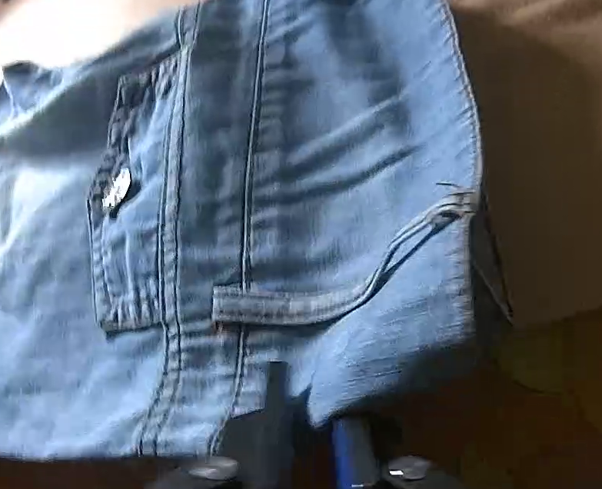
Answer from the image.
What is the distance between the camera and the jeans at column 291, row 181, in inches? Roughly 7.1in.
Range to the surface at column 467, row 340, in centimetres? Roughly 11.9cm.
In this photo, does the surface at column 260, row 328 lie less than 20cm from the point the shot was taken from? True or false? True.
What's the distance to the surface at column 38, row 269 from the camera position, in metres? Roughly 0.194m.
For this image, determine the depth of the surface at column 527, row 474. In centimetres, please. Roughly 14.0cm.
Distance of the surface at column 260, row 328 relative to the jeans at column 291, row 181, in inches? Roughly 2.2in.
